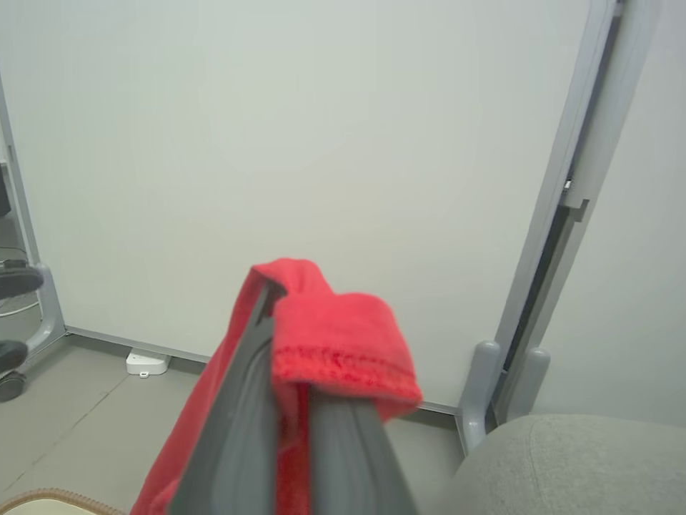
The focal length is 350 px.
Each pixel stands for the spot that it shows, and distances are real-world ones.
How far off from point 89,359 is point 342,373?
0.998 metres

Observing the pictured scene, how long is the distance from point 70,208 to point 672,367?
115.9 cm

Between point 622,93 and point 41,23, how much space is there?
914 mm

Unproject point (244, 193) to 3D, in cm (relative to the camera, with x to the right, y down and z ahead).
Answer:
(-17.5, -11.4, 60.1)

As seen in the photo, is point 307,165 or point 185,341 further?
point 185,341

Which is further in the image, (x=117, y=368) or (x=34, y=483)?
(x=117, y=368)

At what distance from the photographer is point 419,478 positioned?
65.5 centimetres

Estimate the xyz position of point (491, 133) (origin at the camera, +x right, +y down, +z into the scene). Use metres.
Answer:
(0.211, -0.178, 0.525)

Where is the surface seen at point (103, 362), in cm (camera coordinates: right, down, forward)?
(-59.6, 26.3, 80.1)

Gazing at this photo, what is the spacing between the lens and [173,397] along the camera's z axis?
29.04 inches

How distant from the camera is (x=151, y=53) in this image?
0.527m

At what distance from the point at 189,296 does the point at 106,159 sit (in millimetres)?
311

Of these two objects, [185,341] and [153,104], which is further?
[185,341]

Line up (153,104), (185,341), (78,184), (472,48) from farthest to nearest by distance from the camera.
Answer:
1. (185,341)
2. (78,184)
3. (153,104)
4. (472,48)

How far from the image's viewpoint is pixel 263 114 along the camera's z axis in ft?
1.794

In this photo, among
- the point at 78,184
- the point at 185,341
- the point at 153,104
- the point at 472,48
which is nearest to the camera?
the point at 472,48

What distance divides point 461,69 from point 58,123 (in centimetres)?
71.0

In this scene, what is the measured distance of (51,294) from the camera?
74.5 centimetres

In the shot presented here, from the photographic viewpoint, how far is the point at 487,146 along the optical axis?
1.747ft

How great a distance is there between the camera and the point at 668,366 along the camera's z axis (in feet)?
2.071

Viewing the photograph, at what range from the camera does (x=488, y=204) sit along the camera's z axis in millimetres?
564

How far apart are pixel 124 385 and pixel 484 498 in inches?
29.87

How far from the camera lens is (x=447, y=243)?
596 millimetres
